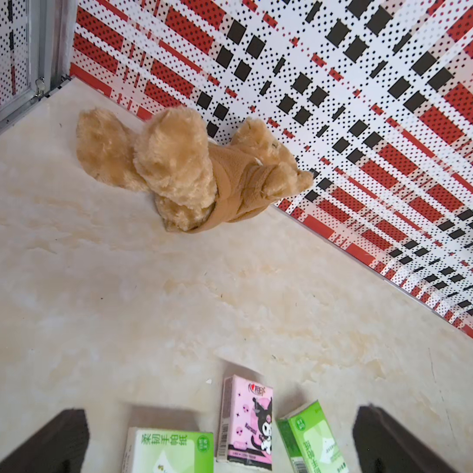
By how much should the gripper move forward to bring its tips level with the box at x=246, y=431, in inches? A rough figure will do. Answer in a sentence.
The forward distance from the fingertips along the gripper's axis to the box at x=246, y=431 is 5 in.

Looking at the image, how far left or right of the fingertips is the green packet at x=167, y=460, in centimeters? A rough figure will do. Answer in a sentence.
The left/right displacement of the green packet at x=167, y=460 relative to the tool tip is 4 cm left.

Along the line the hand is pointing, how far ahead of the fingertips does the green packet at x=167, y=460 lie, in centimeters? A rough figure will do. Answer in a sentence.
The approach depth from the fingertips to the green packet at x=167, y=460 is about 8 cm.

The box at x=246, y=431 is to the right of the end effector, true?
Yes.

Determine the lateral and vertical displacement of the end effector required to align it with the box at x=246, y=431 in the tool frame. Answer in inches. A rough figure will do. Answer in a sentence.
Aligning the claw with the box at x=246, y=431 in the gripper's own frame takes 1 in right and 7 in down.

